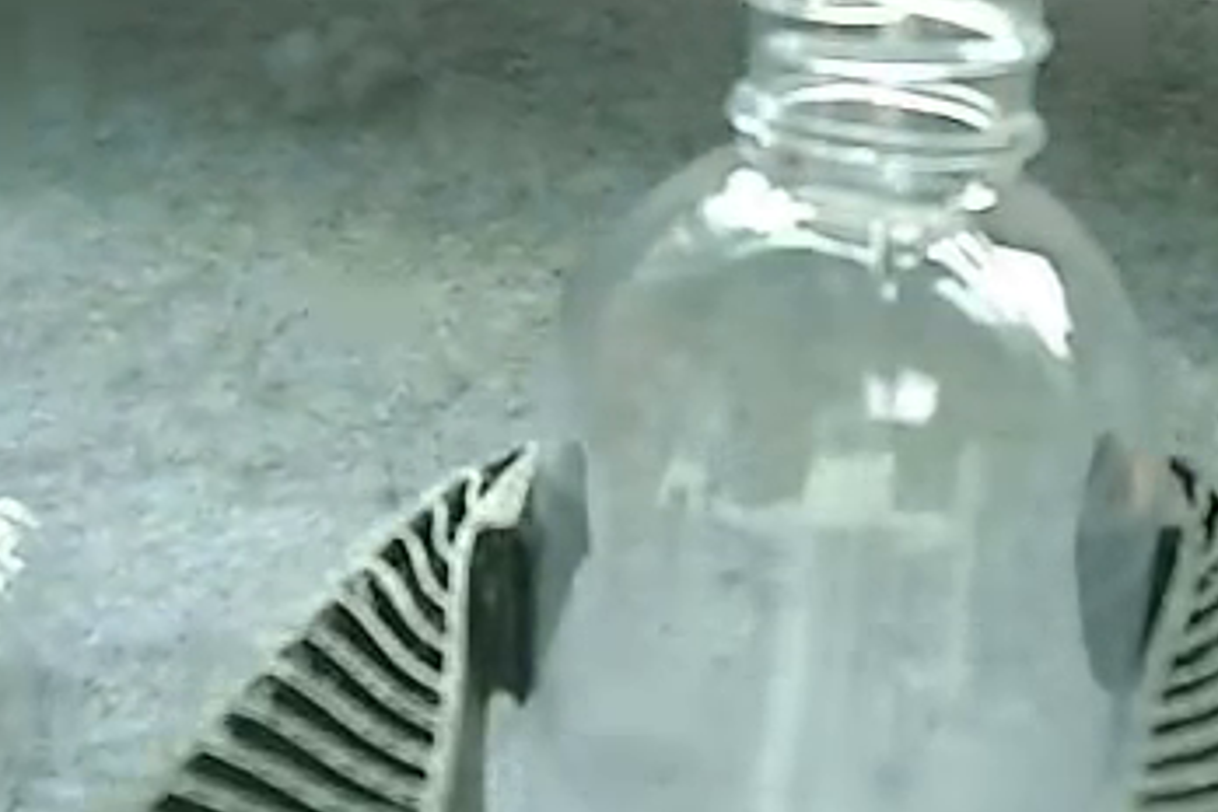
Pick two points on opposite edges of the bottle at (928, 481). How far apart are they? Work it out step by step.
Physical size ≈ 5.2 cm
Edges: (542, 458), (1160, 496)
Size in the image = √((1160 − 542)² + (496 − 458)²) = 619 px
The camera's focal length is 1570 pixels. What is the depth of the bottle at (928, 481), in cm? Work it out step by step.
Depth = focal length × physical size ÷ size in the image = 1570 × 5.2 ÷ 619 = 13.2 cm
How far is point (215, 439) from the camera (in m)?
0.308
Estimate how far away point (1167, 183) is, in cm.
36.2
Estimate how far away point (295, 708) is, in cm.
11.0
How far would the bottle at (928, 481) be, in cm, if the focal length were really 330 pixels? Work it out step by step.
Depth = focal length × physical size ÷ size in the image = 330 × 5.2 ÷ 619 = 2.8 cm
